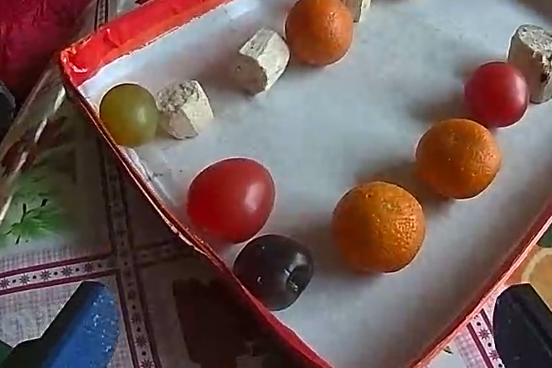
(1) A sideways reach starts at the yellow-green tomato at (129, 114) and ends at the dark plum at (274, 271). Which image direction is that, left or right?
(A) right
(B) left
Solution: (A) right
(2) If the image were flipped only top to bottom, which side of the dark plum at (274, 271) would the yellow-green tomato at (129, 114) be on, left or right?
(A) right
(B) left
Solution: (B) left
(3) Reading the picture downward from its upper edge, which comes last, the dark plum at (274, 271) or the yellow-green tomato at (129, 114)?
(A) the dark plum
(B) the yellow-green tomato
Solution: (A) the dark plum
